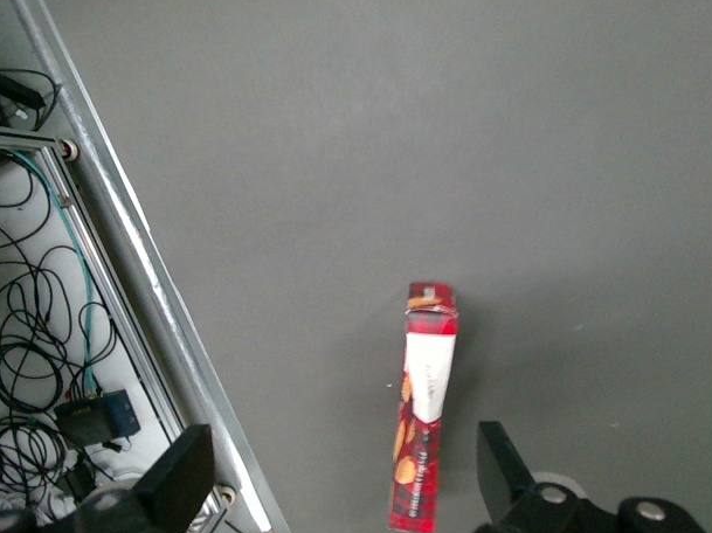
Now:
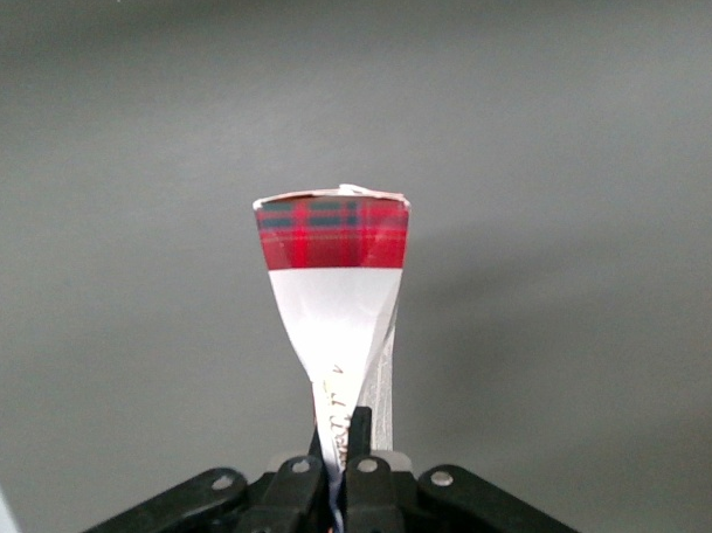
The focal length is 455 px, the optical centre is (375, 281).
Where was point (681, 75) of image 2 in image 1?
out of view
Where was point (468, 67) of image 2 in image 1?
out of view
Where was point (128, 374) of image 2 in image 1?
[329, 201]
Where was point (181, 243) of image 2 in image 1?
[381, 26]
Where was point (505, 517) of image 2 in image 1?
on the gripper
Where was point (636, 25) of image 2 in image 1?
out of view
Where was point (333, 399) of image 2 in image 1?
moved
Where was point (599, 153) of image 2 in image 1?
out of view
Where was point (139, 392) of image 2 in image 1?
[343, 221]
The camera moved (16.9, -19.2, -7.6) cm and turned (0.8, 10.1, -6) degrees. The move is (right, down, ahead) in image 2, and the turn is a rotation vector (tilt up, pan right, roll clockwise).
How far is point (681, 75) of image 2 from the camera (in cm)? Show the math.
In image 1: out of view, so can't triangulate
Depth ≈ 46.9 cm
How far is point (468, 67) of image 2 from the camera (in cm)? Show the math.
In image 1: out of view, so can't triangulate
Depth ≈ 46.6 cm
